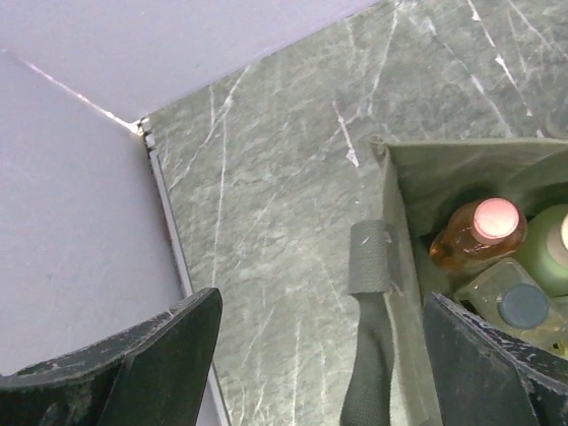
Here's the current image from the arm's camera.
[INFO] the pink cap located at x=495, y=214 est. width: 3 cm
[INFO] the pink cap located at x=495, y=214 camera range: 29 cm
